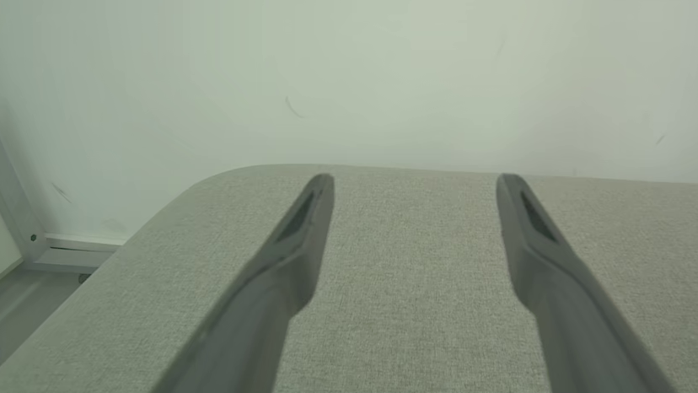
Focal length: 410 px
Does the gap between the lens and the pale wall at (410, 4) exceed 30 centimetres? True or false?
True
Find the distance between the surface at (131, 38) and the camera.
61.2 centimetres
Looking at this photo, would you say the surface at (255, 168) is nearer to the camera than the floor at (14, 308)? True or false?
True
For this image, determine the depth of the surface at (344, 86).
59.1 centimetres
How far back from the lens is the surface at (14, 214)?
74.5 centimetres
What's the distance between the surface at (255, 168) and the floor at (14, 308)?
59.3 centimetres
